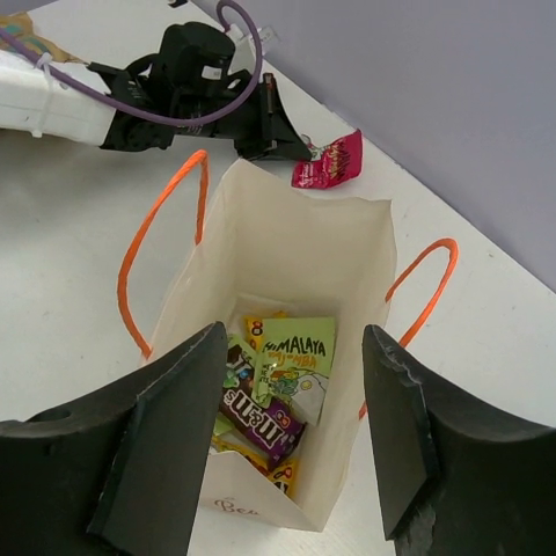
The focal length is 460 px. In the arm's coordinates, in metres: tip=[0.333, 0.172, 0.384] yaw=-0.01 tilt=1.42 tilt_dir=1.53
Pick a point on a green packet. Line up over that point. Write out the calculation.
Green packet: pixel (295, 356)
Going straight down, the gripper lands at: (242, 477)
Offset right in the picture ≈ 0.041 m
Offset up in the picture ≈ 0.107 m
Picture right, in the arm's axes = (cos(yaw), sin(yaw)) = (cos(-0.01), sin(-0.01)) = (1.000, -0.010)
Picture up, in the arm's axes = (-sin(yaw), cos(yaw)) = (0.010, 1.000)
Move = offset right × picture right + offset up × picture up = 0.041 × (1.000, -0.010) + 0.107 × (0.010, 1.000) = (0.042, 0.107) m
Target = tip + move = (0.333, 0.172) + (0.042, 0.107) = (0.375, 0.279) m
Length of the move = √(0.042² + 0.107²) = 0.115 m
Lined up before the move (within 0.02 m)? 0.115 ≥ 0.02, so no
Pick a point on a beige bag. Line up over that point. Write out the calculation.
Beige bag: pixel (278, 248)
Going straight down, the gripper lands at: (242, 477)
Offset right in the picture ≈ 0.007 m
Offset up in the picture ≈ 0.154 m
Picture right, in the arm's axes = (cos(yaw), sin(yaw)) = (cos(-0.01), sin(-0.01)) = (1.000, -0.010)
Picture up, in the arm's axes = (-sin(yaw), cos(yaw)) = (0.010, 1.000)
Move = offset right × picture right + offset up × picture up = 0.007 × (1.000, -0.010) + 0.154 × (0.010, 1.000) = (0.009, 0.154) m
Target = tip + move = (0.333, 0.172) + (0.009, 0.154) = (0.342, 0.326) m
Length of the move = √(0.009² + 0.154²) = 0.154 m
Lined up before the move (within 0.02 m)? 0.154 ≥ 0.02, so no
